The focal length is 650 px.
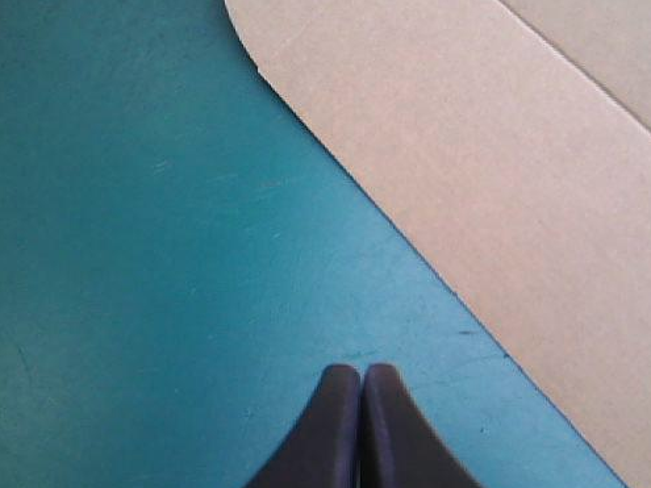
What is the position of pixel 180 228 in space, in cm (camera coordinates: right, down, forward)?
(-6.4, -0.7, 29.0)

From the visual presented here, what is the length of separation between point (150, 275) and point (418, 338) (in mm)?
118

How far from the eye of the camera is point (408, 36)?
30.5cm

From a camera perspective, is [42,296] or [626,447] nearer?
[626,447]

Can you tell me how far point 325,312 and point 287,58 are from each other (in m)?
0.125

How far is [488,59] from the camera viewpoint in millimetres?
295

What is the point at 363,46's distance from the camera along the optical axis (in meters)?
0.306

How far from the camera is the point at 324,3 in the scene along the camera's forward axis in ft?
1.040

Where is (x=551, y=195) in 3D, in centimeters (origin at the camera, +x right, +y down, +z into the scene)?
(9.5, -2.1, 27.1)

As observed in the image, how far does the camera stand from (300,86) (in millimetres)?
304

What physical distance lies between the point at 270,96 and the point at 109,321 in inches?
4.86

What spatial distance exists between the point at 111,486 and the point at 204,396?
0.157ft

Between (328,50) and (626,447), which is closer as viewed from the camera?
(626,447)

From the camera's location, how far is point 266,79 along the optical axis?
12.10 inches

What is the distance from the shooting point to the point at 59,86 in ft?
1.061

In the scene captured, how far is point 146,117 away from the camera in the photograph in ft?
1.020

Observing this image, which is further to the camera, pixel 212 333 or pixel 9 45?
pixel 9 45

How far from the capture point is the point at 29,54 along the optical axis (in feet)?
1.091

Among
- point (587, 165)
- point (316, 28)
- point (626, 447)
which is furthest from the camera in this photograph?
point (316, 28)

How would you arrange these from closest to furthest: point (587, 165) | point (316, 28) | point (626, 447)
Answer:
point (626, 447) < point (587, 165) < point (316, 28)

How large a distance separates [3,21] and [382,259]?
0.767 ft

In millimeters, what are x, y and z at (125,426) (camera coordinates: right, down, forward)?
(-80, 73, 265)

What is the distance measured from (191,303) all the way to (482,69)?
16.6 centimetres
